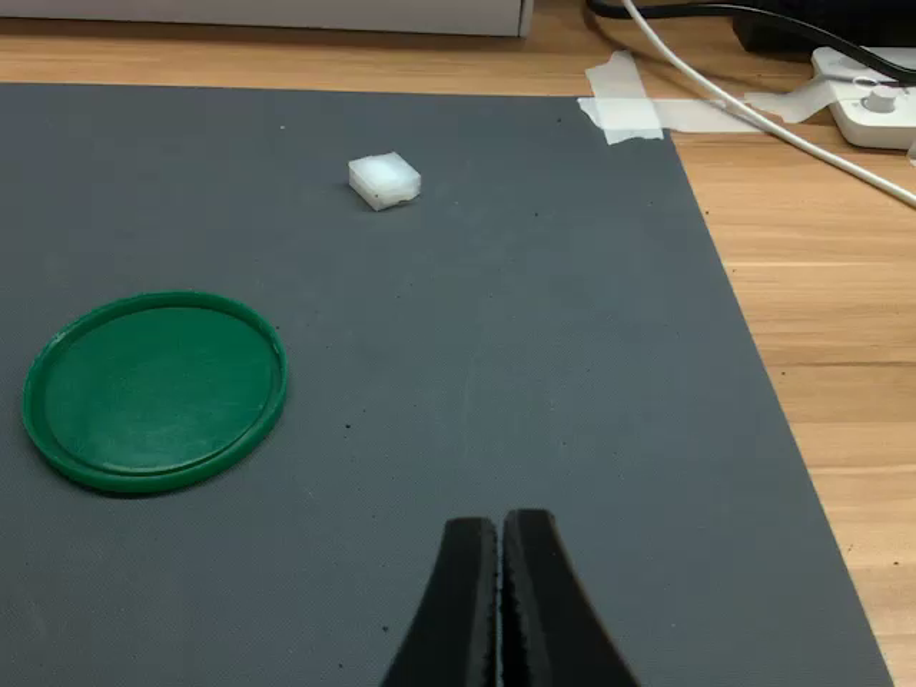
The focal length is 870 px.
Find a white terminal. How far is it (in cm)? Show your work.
Pixel: (384, 178)
Endpoints: (353, 188), (416, 172)
Size in pixels = √((416 − 353)² + (188 − 172)²) = 65 px
True size ≈ 2.9 cm
Distance = focal length × true size ÷ size in pixels = 870 × 2.9 ÷ 65 = 38.8 cm
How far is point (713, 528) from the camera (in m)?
0.27
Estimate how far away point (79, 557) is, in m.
0.26
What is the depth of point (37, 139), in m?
0.40
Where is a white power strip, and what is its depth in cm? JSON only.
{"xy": [873, 98], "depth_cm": 43.4}
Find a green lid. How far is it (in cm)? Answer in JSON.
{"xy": [155, 388], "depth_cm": 29.5}
